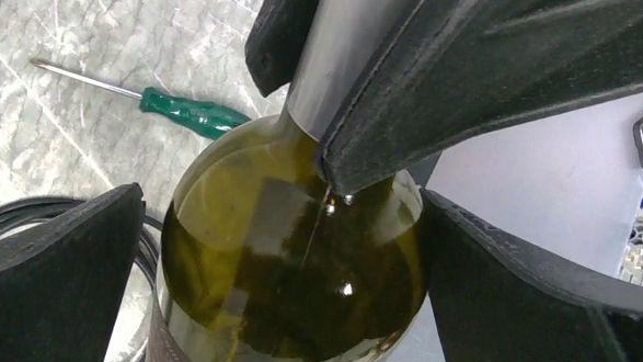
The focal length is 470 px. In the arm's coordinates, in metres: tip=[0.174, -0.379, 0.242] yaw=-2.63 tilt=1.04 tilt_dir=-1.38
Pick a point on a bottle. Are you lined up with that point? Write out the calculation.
Bottle: pixel (293, 281)
Where the gripper would land, going straight down: (277, 197)
Gap right in the image ≈ -0.018 m (measured in the arm's xy plane; from this camera angle, the point appears right of the landing spot)
Gap up in the image ≈ -0.016 m
Image right, in the arm's axes = (cos(yaw), sin(yaw)) = (cos(-2.63), sin(-2.63)) = (-0.872, -0.490)
Image up, in the arm's axes = (-sin(yaw), cos(yaw)) = (0.490, -0.872)
Move = gap right × image right + gap up × image up = -0.018 × (-0.872, -0.490) + (-0.016) × (0.490, -0.872) = (0.008, 0.023) m
New position = tip + move = (0.174, -0.379) + (0.008, 0.023) = (0.182, -0.356) m
Length of the move = √(0.008² + 0.023²) = 0.024 m
Lined up (within 0.02 m)? 0.024 ≥ 0.02, so no
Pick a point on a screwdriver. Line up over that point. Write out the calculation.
Screwdriver: pixel (203, 116)
Where the gripper would land, going straight down: (277, 197)
Gap right in the image ≈ 0.038 m (measured in the arm's xy plane; from this camera angle, the point appears left of the landing spot)
Gap up in the image ≈ 0.049 m
Image right, in the arm's axes = (cos(yaw), sin(yaw)) = (cos(-2.63), sin(-2.63)) = (-0.872, -0.490)
Image up, in the arm's axes = (-sin(yaw), cos(yaw)) = (0.490, -0.872)
Move = gap right × image right + gap up × image up = 0.038 × (-0.872, -0.490) + 0.049 × (0.490, -0.872) = (-0.009, -0.061) m
New position = tip + move = (0.174, -0.379) + (-0.009, -0.061) = (0.165, -0.440) m
Length of the move = √((-0.009)² + (-0.061)²) = 0.062 m
Lined up to begin with (within 0.02 m)? 0.062 ≥ 0.02, so no
